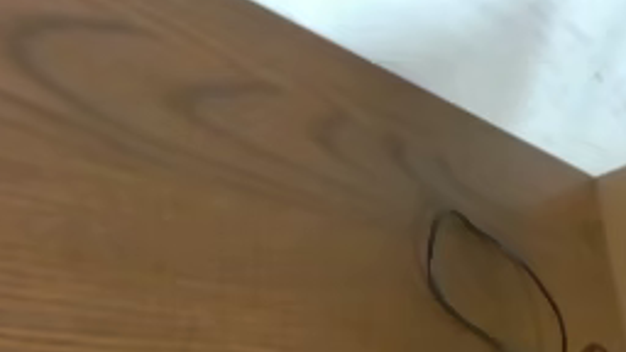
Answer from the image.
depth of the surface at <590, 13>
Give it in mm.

about 680 millimeters

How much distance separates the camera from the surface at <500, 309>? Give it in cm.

about 75.0 centimeters

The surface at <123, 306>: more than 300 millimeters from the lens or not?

yes

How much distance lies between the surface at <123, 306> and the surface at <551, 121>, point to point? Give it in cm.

about 57.6 centimeters

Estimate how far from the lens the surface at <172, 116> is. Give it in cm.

about 52.6 centimeters

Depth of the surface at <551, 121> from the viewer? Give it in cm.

about 87.2 centimeters

